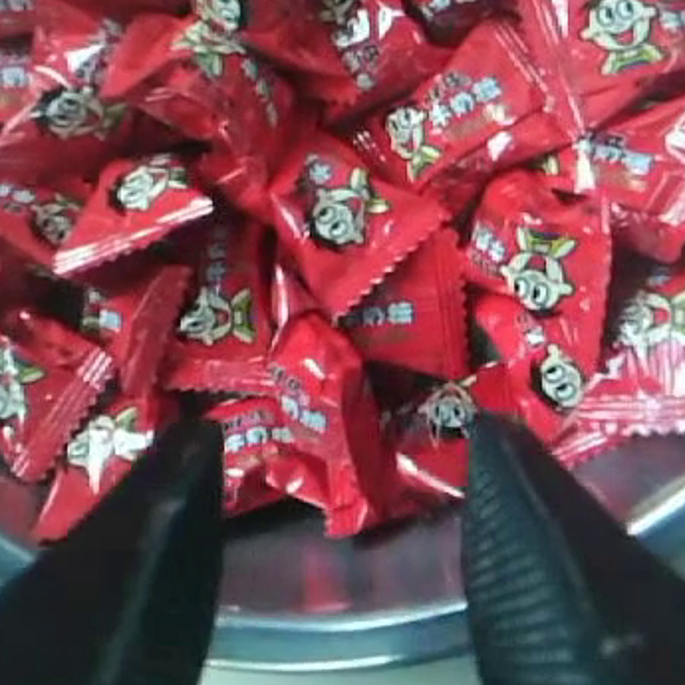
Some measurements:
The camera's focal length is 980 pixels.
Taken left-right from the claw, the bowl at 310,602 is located 0.6 centimeters left.
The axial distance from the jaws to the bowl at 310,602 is 3.0 centimeters.
